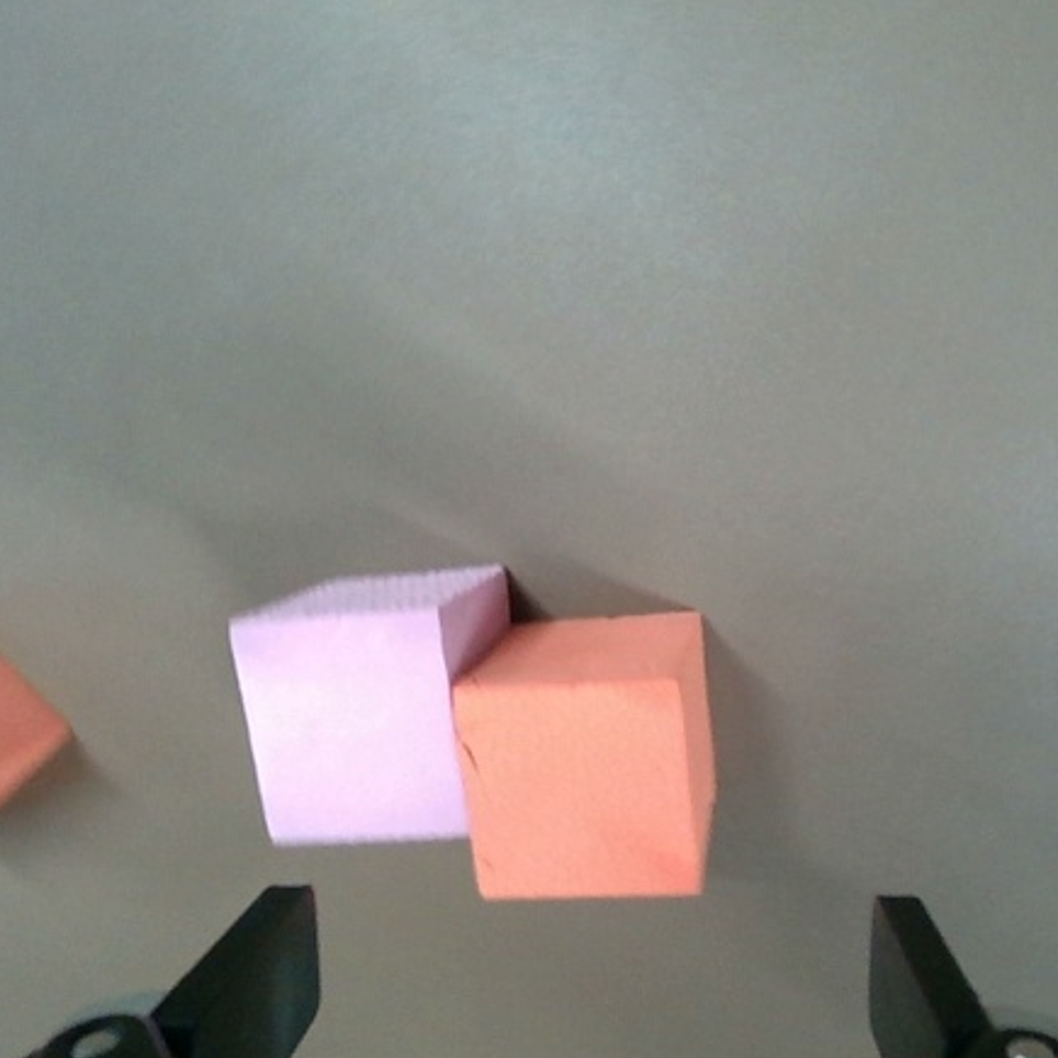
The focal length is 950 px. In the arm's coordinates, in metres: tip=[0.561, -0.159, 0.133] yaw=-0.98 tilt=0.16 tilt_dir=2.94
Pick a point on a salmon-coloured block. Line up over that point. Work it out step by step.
Salmon-coloured block: at (584, 721)
Spot straight below the gripper: (649, 770)
Error right in the image ≈ -0.015 m
Error up in the image ≈ 0.013 m
Image right, in the arm's axes = (cos(yaw), sin(yaw)) = (cos(-0.98), sin(-0.98)) = (0.557, -0.830)
Image up, in the arm's axes = (-sin(yaw), cos(yaw)) = (0.830, 0.557)
Move = error right * image right + error up * image up = -0.015 * (0.557, -0.830) + 0.013 * (0.830, 0.557) = (0.002, 0.020) m
New position = tip + move = (0.561, -0.159) + (0.002, 0.020) = (0.563, -0.139) m
Distance to move = sqrt(0.002^2 + 0.020^2) = 0.02010 m
Already lined up (within 0.02 m)? 0.02010 >= 0.02, so no
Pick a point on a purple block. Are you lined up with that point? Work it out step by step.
Purple block: at (346, 662)
Spot straight below the gripper: (649, 770)
Error right in the image ≈ -0.080 m
Error up in the image ≈ 0.027 m
Image right, in the arm's axes = (cos(yaw), sin(yaw)) = (cos(-0.98), sin(-0.98)) = (0.557, -0.830)
Image up, in the arm's axes = (-sin(yaw), cos(yaw)) = (0.830, 0.557)
Move = error right * image right + error up * image up = -0.080 * (0.557, -0.830) + 0.027 * (0.830, 0.557) = (-0.022, 0.081) m
New position = tip + move = (0.561, -0.159) + (-0.022, 0.081) = (0.539, -0.078) m
Distance to move = sqrt((-0.022)^2 + 0.081^2) = 0.084 m
Lined up (within 0.02 m)? 0.084 >= 0.02, so no
